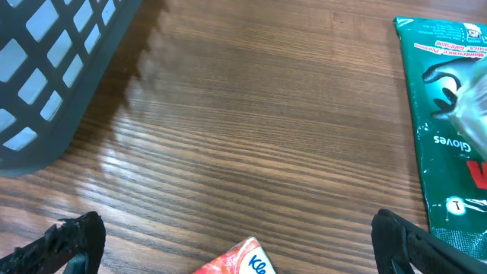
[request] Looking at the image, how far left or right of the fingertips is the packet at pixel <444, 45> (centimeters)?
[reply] 24.3 cm right
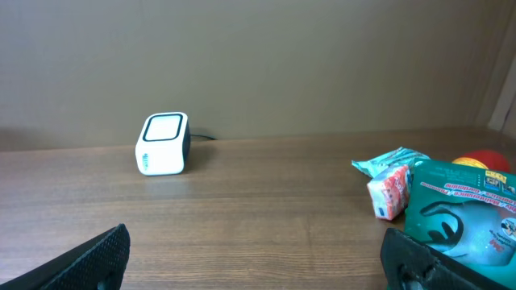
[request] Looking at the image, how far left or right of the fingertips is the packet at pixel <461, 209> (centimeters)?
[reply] 24.4 cm right
